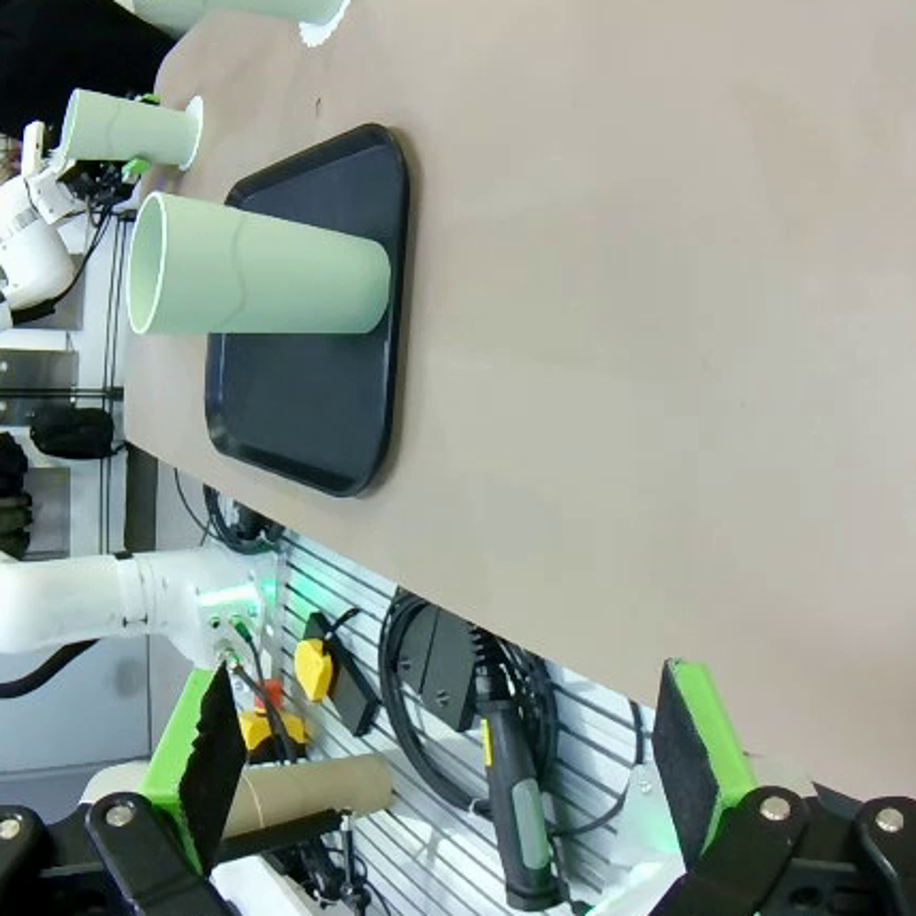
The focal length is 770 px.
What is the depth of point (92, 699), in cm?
424.9
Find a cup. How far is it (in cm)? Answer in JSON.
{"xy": [214, 267], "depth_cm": 42.1}
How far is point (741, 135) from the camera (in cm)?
28.9
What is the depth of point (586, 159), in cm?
36.3
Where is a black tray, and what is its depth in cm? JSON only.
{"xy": [299, 402], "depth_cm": 61.4}
